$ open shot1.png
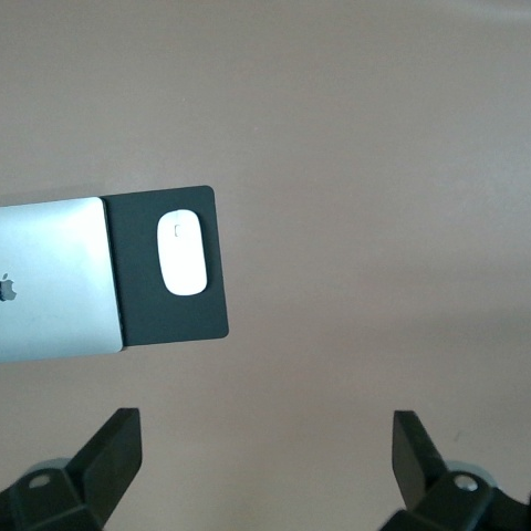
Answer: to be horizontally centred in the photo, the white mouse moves right.
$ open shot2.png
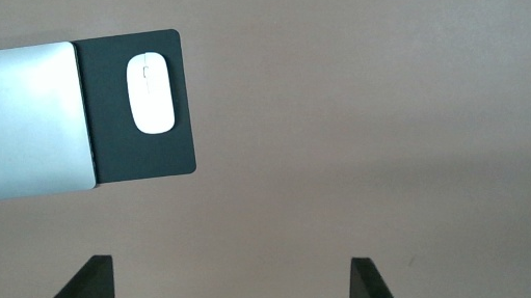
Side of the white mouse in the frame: left.
